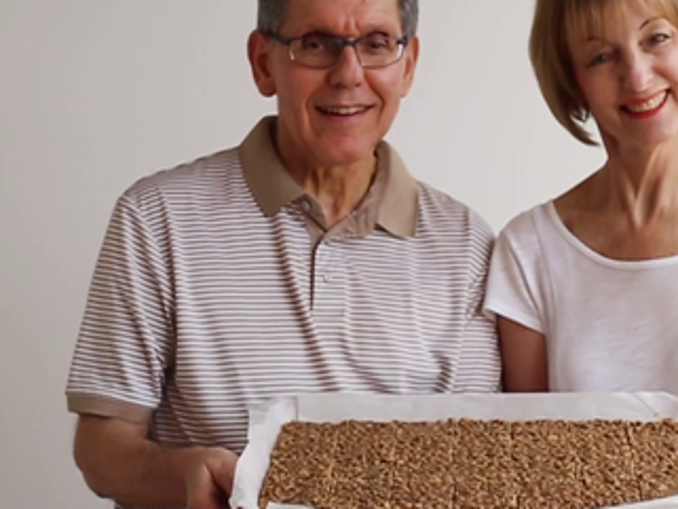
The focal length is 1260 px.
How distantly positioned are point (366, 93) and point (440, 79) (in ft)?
3.77

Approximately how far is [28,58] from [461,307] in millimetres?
1504

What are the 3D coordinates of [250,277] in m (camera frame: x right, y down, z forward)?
(-0.13, 0.03, 1.91)

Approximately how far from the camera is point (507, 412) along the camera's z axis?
71.9 inches

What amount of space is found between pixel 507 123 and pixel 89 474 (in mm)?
1478

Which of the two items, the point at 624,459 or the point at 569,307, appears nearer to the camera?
the point at 624,459

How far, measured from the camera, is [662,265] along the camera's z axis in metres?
1.82

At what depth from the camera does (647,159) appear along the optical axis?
187 centimetres

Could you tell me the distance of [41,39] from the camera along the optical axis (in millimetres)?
3027

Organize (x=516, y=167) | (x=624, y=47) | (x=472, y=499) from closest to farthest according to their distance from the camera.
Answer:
(x=472, y=499)
(x=624, y=47)
(x=516, y=167)

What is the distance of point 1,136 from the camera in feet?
9.96

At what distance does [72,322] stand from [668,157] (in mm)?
1657

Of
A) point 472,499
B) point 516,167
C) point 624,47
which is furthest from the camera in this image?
point 516,167

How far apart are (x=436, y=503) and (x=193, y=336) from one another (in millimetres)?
527

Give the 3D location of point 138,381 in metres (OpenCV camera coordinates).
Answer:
(-0.29, 0.18, 1.88)

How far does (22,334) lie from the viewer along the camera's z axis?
3.05 metres

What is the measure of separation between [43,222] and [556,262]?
152 cm

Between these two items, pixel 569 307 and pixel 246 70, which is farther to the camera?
pixel 246 70

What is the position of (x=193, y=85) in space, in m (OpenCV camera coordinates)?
(-0.34, -0.40, 3.02)

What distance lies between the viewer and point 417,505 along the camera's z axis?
1498 mm

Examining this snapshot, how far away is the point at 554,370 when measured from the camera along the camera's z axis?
189 cm

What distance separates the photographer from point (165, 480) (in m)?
1.75

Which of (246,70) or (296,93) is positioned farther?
(246,70)
